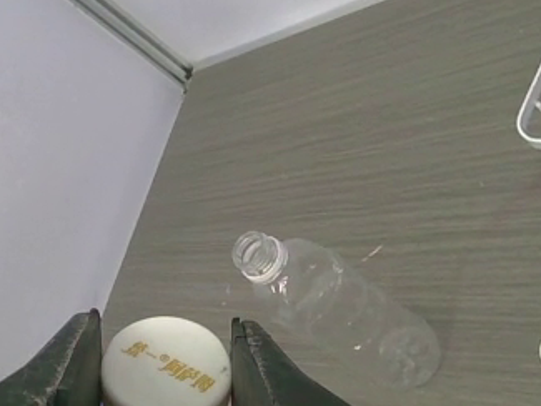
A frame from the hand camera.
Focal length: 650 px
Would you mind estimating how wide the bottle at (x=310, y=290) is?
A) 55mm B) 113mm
A
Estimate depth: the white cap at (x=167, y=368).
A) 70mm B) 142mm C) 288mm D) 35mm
B
